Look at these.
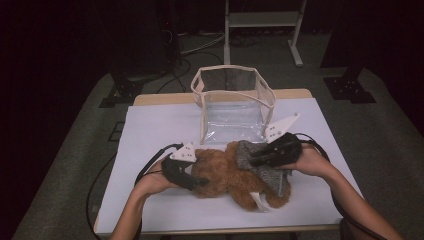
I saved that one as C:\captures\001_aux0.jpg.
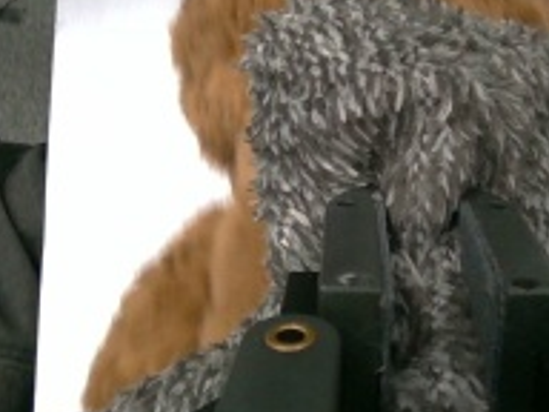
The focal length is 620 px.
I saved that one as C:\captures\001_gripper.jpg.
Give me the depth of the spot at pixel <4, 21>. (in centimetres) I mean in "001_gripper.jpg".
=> That's 133.5 cm.
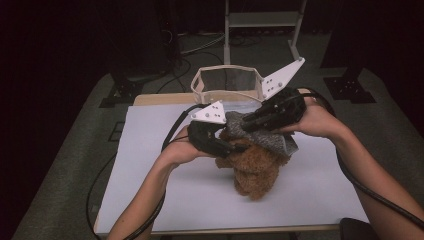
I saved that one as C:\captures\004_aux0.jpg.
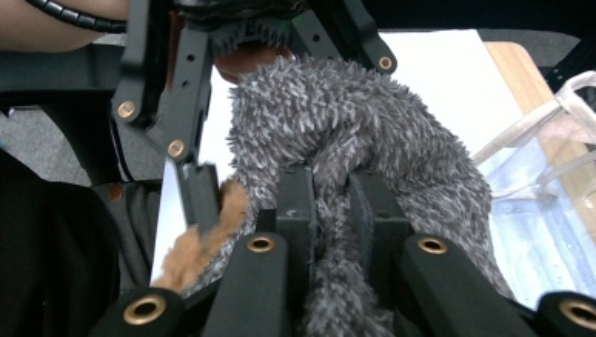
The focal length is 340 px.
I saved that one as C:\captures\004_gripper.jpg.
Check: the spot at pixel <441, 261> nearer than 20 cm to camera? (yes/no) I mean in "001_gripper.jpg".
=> yes
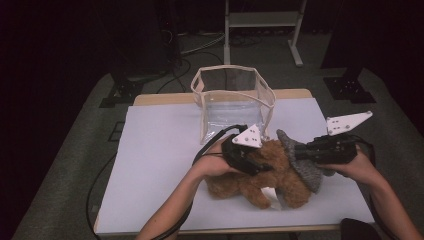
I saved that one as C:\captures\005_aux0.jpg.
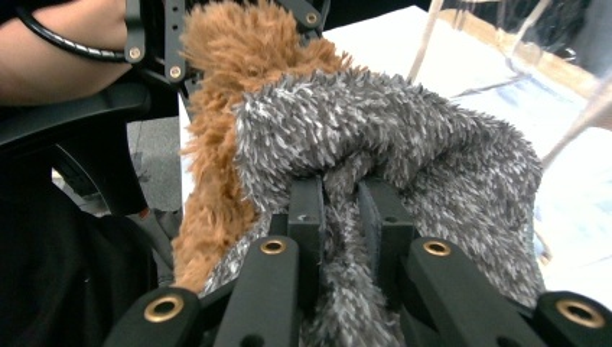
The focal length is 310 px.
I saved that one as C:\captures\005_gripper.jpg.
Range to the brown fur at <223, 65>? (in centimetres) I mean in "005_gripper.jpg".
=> Approximately 13.7 cm.
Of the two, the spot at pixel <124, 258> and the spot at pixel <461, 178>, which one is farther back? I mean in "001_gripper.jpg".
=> That's the spot at pixel <124, 258>.
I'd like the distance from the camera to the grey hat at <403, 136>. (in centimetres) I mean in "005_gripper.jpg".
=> Maybe 9.7 cm.
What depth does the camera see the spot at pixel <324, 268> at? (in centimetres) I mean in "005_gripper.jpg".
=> The camera is 8.2 cm from the spot at pixel <324, 268>.
